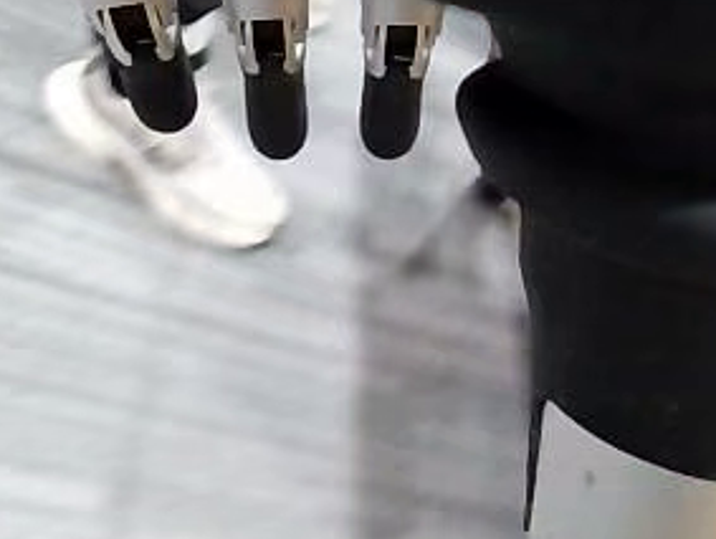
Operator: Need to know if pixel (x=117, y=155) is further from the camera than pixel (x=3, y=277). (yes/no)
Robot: yes
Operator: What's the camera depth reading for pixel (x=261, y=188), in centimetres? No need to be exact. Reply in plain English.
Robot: Estimated at 83 cm.
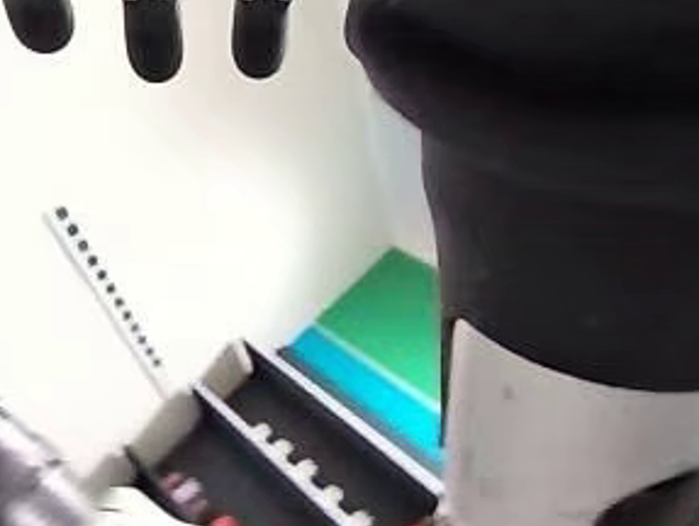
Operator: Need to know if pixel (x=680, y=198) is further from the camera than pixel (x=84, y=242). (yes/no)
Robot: no
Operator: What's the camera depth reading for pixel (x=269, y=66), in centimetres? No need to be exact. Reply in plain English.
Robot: Estimated at 21 cm.
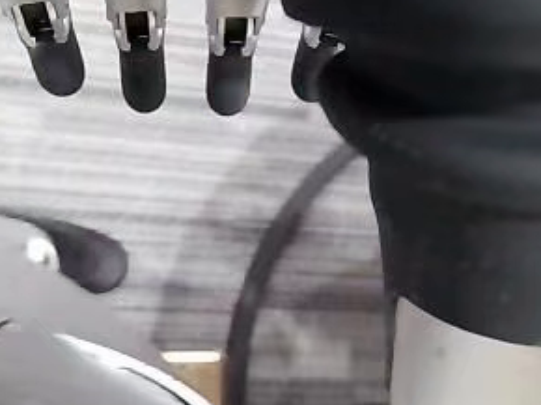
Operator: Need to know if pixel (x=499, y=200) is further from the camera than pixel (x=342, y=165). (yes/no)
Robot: no
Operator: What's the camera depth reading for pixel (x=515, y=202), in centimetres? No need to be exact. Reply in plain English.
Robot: Estimated at 7 cm.
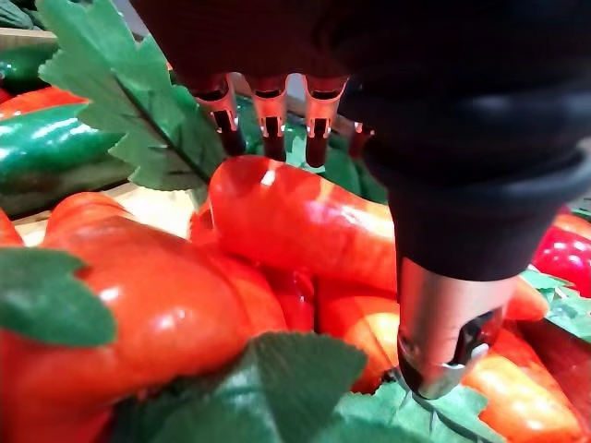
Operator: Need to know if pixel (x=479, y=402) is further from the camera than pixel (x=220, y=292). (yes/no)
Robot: yes
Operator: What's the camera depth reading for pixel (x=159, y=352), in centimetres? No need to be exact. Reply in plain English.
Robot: Estimated at 7 cm.
